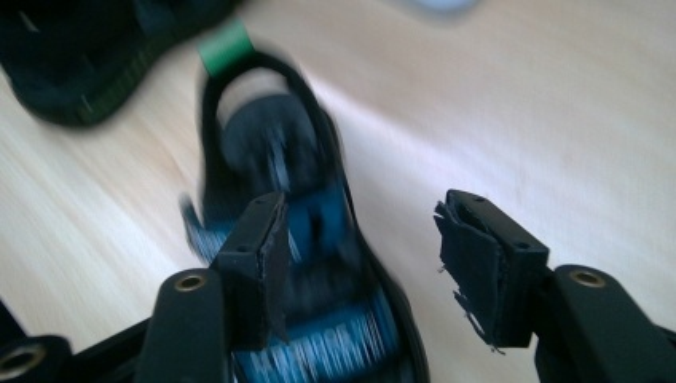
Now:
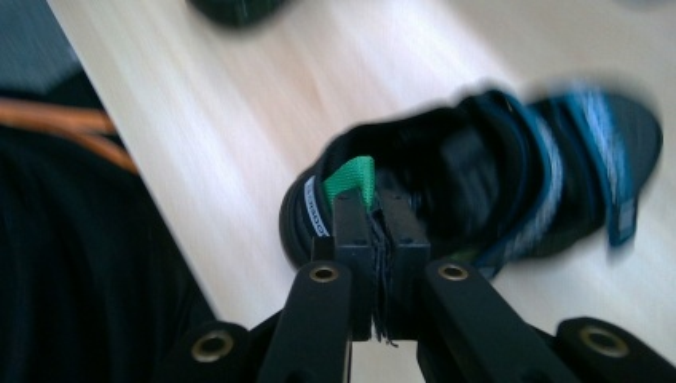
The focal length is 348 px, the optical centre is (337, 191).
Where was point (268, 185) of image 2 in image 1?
[142, 274]
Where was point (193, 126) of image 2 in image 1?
[56, 233]
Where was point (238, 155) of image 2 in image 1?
[106, 251]
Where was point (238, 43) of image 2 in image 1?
[93, 140]
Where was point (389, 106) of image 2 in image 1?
hidden
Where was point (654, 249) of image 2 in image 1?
hidden
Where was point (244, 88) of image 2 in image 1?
[105, 182]
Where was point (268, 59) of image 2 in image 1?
[125, 148]
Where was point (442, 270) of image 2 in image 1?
on the gripper
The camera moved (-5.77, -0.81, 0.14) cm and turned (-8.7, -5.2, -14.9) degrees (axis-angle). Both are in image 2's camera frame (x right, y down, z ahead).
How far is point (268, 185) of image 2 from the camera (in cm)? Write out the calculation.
In image 1: (142, 274)
Lens distortion: small
Without the rotation = (142, 274) rotated by (8.7, 5.2, 14.9) degrees = (176, 172)
Disparity in x = 176 - 268 = -92 px
Pixels from centre = 176 - 337 = -161 px
Depth = (focal length × move right - pixels from centre × move ahead) / disparity = (348 × (-5.77) - (-161) × 0.14) / (-92) = (-2007.96 - (-22.54)) / (-92) = -1985.42 / (-92) = 21.6 cm
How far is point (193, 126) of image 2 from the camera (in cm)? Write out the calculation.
In image 1: (56, 233)
Lens distortion: small
Without the rotation = (56, 233) rotated by (8.7, 5.2, 14.9) degrees = (108, 114)
Disparity in x = 108 - 193 = -85 px
Pixels from centre = 108 - 337 = -229 px
Depth = (focal length × move right - pixels from centre × move ahead) / disparity = (348 × (-5.77) - (-229) × 0.14) / (-85) = (-2007.96 - (-32.06)) / (-85) = -1975.9 / (-85) = 23.2 cm
